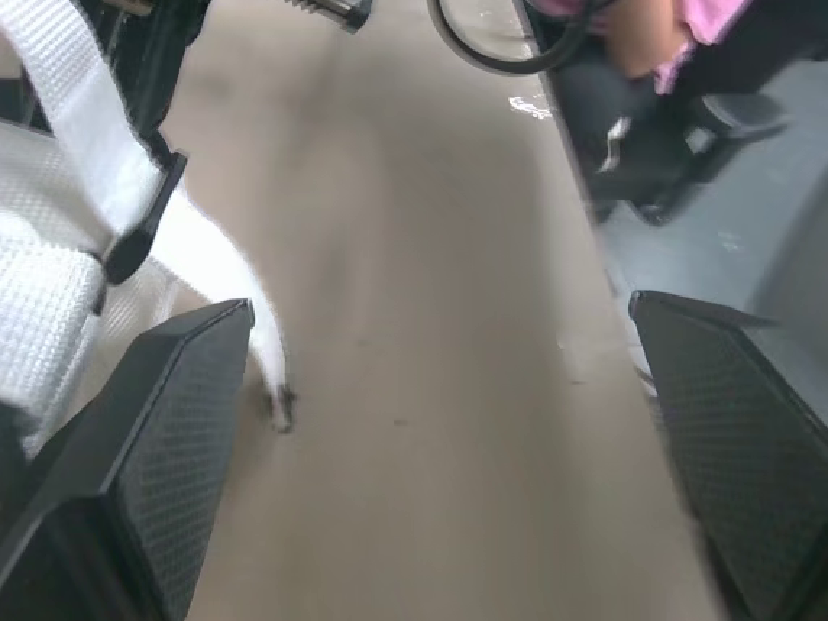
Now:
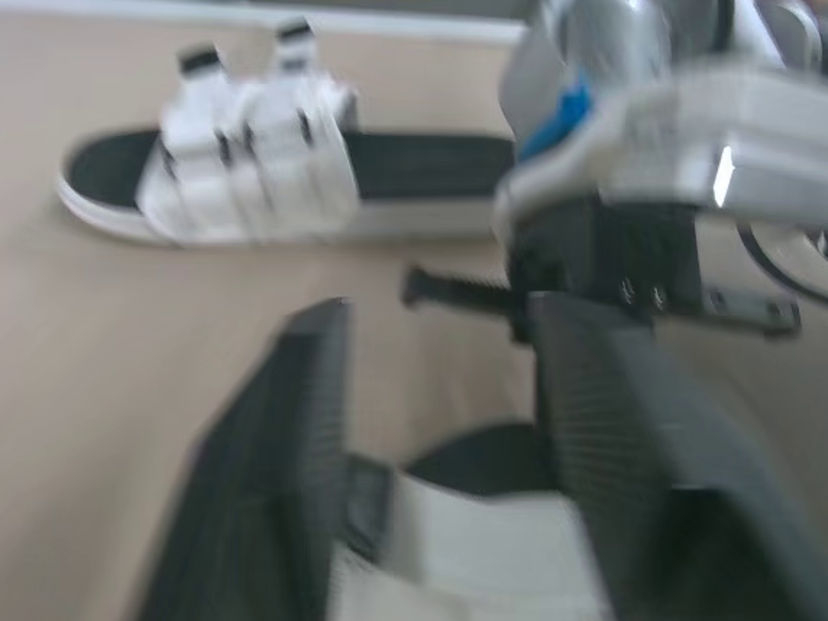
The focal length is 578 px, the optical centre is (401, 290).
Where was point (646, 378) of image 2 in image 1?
on the gripper
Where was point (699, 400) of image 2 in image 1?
on the gripper
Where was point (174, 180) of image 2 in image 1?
out of view
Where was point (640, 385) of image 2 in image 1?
on the gripper
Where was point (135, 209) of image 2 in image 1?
out of view
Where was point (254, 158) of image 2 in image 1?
out of view
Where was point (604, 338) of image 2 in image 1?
on the gripper
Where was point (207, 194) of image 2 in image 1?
out of view
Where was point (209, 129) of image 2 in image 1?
out of view
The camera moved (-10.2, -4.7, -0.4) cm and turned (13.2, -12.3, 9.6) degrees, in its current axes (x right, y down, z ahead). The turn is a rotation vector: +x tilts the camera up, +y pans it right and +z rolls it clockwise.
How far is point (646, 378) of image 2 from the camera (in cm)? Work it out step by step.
In image 1: it moves with the camera, so can't triangulate
Depth: about 6.9 cm
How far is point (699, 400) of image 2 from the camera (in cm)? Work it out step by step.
In image 1: it moves with the camera, so can't triangulate
Depth: about 6.8 cm
